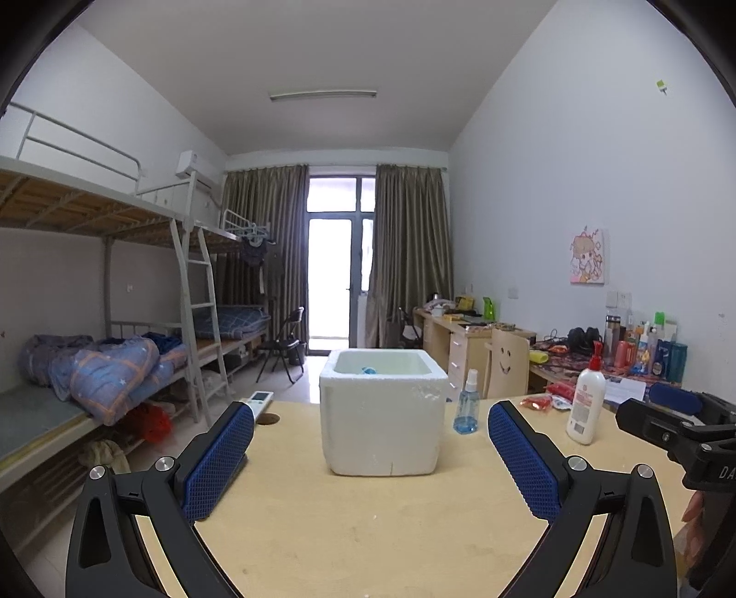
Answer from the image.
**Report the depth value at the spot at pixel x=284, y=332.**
322.5 cm.

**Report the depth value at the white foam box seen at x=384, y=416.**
36.1 cm.

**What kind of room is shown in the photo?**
A dorm room with bunk beds

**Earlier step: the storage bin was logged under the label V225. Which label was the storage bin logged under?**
The storage bin was logged under the label V225.

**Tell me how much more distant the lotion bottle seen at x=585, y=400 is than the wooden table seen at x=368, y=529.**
13.4 cm.

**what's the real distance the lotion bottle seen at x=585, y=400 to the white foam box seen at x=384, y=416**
38.7 cm.

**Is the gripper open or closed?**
The gripper is open.

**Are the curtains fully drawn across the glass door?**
No, the curtains are parted and the door is visible.

